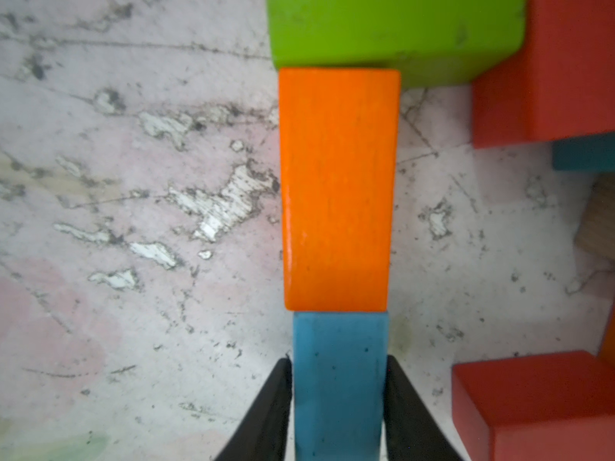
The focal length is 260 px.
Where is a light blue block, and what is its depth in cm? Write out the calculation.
Position in the image: (340, 341)
Edges: (294, 386), (383, 386)
Span in the image = 383 − 294 = 89 px
Actual span ≈ 2.7 cm
Distance = focal length × actual span / span in the image = 260 × 2.7 / 89 = 7.9 cm
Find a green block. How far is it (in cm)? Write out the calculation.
Position in the image: (442, 40)
Edges: (271, 43), (521, 43)
Span in the image = 521 − 271 = 250 px
Actual span ≈ 5.9 cm
Distance = focal length × actual span / span in the image = 260 × 5.9 / 250 = 6.1 cm
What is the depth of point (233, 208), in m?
0.097
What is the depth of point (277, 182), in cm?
9.6
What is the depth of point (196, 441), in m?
0.117
